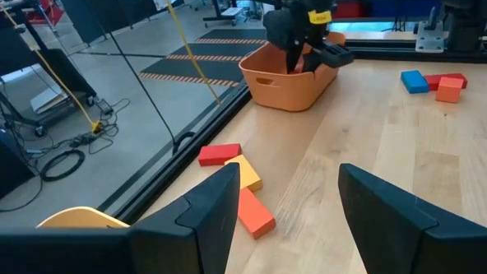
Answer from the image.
In the tool frame, what's the up-or-down component of the offset to the orange block seen at [255, 215] from the tool axis? Answer in a sentence.
It's 132mm down.

distance gripper fingertips→the small light-blue block seen at [414, 81]? Answer in a sentence.
I'd put it at 447mm.

Relative to the gripper, how far over to the left or right is the orange block seen at [255, 215]? Tell me briefly.
About 22mm to the left.

Along the approach axis, how far is the orange block seen at [255, 215] ahead of the jaws? Tell me briefly.
About 149mm.

